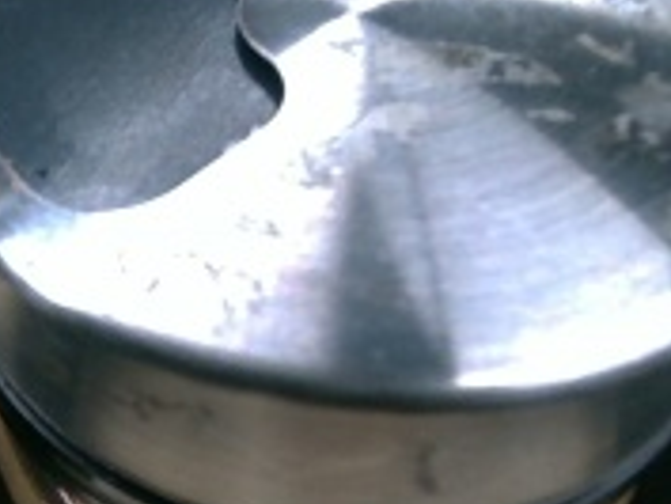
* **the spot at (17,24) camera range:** 0.062 m.
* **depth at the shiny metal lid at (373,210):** 0.055 m.
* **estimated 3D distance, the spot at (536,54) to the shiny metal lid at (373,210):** 0.020 m.
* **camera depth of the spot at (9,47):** 0.060 m.
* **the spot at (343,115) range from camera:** 0.059 m.
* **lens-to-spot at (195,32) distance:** 0.063 m.
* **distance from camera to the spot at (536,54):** 0.065 m.
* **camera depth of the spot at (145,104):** 0.058 m.
